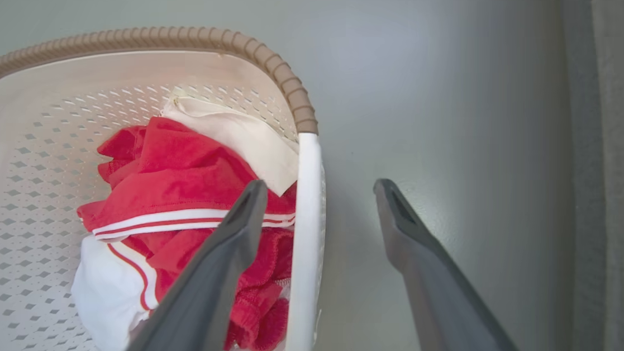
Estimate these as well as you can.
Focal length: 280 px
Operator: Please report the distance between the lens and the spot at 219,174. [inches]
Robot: approximately 8.1 in
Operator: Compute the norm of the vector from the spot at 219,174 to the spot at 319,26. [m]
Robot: approximately 0.183 m
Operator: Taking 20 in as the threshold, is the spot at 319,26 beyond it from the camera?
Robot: no
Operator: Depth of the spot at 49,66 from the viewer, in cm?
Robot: approximately 17.4 cm
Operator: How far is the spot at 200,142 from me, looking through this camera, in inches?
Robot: approximately 8.1 in
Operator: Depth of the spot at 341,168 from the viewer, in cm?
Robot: approximately 25.5 cm
